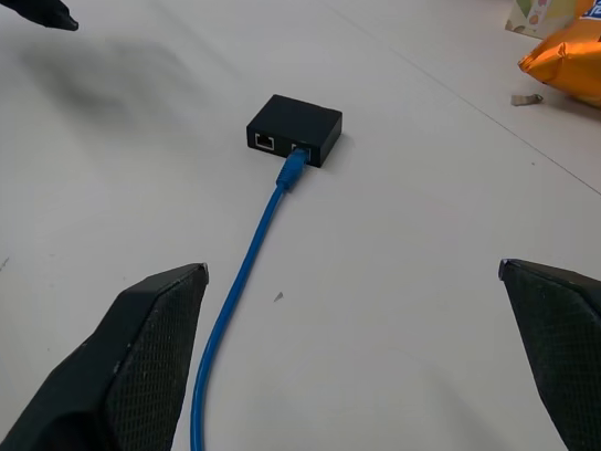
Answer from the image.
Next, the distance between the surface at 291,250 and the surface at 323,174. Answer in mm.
68 mm

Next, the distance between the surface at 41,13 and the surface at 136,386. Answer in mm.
306 mm

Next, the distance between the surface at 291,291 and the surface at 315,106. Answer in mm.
141 mm

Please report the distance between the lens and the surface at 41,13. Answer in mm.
284 mm

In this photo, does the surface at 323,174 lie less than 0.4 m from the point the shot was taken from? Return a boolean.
true

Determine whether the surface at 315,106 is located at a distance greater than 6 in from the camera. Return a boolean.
true

